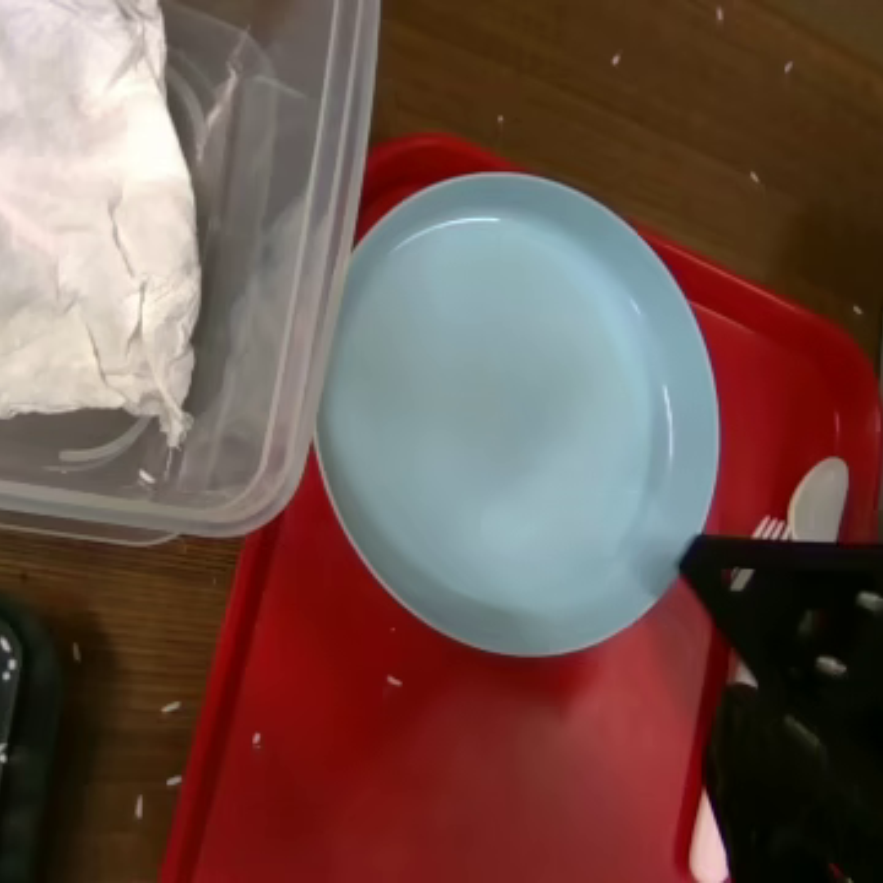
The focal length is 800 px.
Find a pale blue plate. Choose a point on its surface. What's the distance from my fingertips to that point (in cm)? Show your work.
Where the fingertips would meet: at (318, 725), depth ~ 9.5 cm
Pale blue plate: at (516, 415), depth ~ 32.1 cm
Ahead = object depth - fingertip depth = 32.1 - 9.5 = 22.6 cm
Right of the fingertips ~ 7.7 cm
Down from the fingertips ~ -4.5 cm
Distance = sqrt(ahead**2 + right**2 + down**2) = sqrt(22.6**2 + 7.7**2 + (-4.5)**2) = 24.3 cm
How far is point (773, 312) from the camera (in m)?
0.37
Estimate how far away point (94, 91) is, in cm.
24.2
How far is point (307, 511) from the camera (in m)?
0.29
